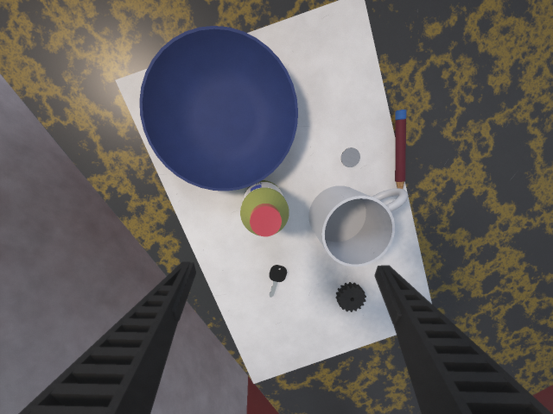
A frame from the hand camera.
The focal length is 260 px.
Operator: I need to know if the key at (276, 277) is closer than 60cm to the camera.
1. No
2. Yes
Robot: 2. Yes
Operator: How far does the camera sit from the marker at (400, 147)?
1. 47.0cm
2. 33.3cm
3. 66.3cm
Robot: 2. 33.3cm
Operator: In this picture, how far from the camera is the spot at pixel (302, 114)?
1. 32.6cm
2. 69.7cm
3. 15.3cm
4. 7.1cm
Robot: 1. 32.6cm
Operator: Let me know the depth of the mug at (354, 223).
1. 17.9cm
2. 36.0cm
3. 25.4cm
4. 12.6cm
Robot: 2. 36.0cm
